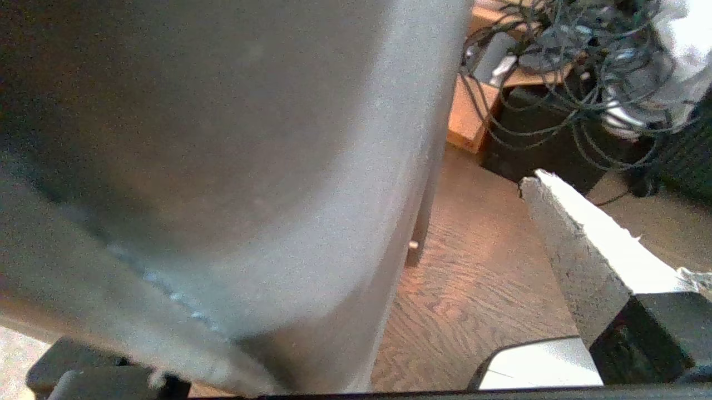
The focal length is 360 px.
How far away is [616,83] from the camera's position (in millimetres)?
627

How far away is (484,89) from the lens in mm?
752

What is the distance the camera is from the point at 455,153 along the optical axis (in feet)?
3.24

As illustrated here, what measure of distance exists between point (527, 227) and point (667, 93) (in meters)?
0.41

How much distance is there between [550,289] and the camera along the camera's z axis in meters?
0.82

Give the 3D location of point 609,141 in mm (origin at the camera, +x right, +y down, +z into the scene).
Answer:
(463, -121, 664)

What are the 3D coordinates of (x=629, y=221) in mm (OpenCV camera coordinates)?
(600, 35, 797)

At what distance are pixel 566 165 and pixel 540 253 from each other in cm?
23.6

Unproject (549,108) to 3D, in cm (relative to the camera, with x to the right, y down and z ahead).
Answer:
(36.2, -18.7, 68.5)

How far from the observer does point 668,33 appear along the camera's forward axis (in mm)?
575

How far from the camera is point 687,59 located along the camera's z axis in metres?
0.57

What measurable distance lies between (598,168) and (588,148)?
48 millimetres

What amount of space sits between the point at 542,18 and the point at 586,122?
246 millimetres

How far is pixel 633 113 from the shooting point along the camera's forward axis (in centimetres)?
61.8

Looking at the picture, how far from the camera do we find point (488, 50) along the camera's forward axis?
2.491 feet

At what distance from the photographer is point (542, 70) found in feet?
2.21

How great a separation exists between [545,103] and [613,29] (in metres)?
0.16
